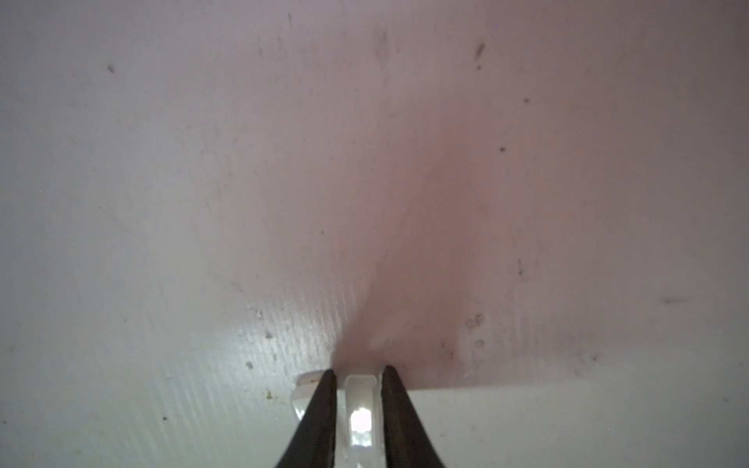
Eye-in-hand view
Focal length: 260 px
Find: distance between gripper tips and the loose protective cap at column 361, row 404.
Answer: About 0.008 meters.
